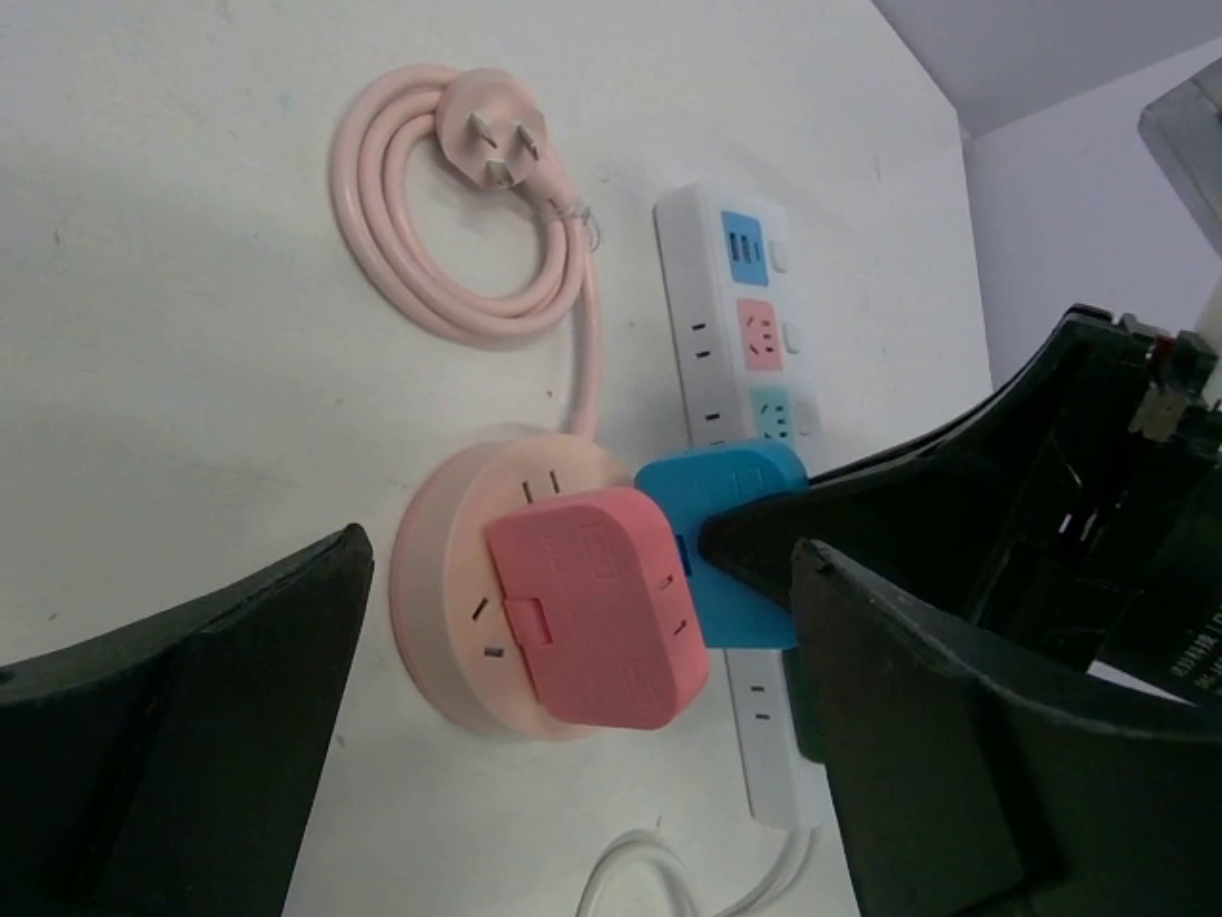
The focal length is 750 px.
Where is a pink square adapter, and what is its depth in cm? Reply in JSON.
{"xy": [600, 612], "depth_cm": 19.8}
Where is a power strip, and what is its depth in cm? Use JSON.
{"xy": [728, 253], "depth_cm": 34.6}
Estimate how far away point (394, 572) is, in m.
0.228
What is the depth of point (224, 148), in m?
0.211
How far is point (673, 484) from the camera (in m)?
0.242
